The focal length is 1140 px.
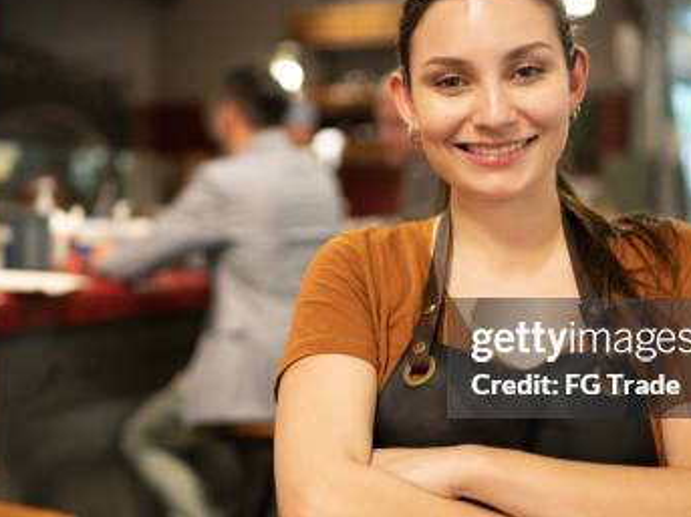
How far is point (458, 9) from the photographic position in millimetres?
1125

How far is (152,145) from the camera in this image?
7855mm

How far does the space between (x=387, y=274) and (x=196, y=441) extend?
2.22 m

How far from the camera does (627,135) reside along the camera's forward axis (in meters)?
5.48

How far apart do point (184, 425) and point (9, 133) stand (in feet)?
11.2

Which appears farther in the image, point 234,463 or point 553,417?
point 234,463

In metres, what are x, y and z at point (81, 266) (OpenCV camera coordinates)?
(-0.81, 0.02, 3.51)

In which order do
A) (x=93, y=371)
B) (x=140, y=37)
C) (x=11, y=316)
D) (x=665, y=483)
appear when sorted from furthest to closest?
(x=140, y=37) → (x=93, y=371) → (x=11, y=316) → (x=665, y=483)

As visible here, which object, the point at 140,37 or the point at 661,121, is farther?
the point at 140,37

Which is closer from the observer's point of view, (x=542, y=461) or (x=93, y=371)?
(x=542, y=461)

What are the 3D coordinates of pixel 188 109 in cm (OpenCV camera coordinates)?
(-107, -102, 772)

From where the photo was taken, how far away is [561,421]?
116cm

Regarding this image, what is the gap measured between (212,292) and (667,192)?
4.81ft

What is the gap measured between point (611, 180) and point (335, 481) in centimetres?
437

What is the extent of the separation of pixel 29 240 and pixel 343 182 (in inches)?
169

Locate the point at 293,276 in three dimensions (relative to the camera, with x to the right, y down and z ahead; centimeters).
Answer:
(-14, 5, 303)

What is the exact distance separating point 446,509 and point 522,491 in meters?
0.07

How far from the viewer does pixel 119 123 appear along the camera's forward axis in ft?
24.1

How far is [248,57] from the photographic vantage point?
297 inches

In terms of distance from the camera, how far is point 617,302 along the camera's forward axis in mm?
1148

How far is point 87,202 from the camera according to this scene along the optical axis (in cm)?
673

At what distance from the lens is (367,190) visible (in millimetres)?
7167

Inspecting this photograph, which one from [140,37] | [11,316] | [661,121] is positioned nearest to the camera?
[11,316]
